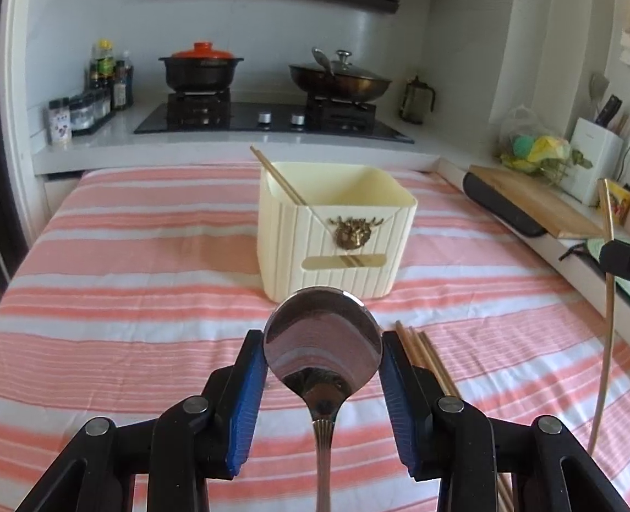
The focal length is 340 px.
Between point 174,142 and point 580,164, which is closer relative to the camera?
point 174,142

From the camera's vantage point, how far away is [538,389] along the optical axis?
30.6 centimetres

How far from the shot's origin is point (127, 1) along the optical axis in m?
0.818

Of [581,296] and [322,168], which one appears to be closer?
[322,168]

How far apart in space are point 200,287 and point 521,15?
117.1cm

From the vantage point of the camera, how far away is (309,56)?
1140 mm

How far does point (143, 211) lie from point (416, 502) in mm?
544

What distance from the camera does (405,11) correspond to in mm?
1099

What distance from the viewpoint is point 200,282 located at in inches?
15.25

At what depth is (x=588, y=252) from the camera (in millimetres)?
467

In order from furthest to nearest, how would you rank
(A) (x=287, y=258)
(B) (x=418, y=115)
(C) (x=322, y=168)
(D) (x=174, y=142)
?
(B) (x=418, y=115) → (D) (x=174, y=142) → (C) (x=322, y=168) → (A) (x=287, y=258)

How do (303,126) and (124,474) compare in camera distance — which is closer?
(124,474)

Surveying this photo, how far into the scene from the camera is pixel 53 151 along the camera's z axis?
0.587 metres

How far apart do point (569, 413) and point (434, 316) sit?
0.214 metres

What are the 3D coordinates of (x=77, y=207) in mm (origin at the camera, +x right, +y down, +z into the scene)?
(-424, -86, 496)

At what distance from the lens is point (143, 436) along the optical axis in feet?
0.222

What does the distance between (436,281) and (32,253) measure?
23.40 inches

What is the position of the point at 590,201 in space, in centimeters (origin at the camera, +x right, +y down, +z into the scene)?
(84.8, -16.9, 78.6)

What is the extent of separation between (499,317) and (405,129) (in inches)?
34.03

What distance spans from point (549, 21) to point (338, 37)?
31.74 inches

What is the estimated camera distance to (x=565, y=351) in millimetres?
359

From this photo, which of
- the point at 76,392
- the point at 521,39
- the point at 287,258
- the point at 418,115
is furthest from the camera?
the point at 418,115

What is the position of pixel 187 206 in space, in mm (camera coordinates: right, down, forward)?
(-215, -83, 541)
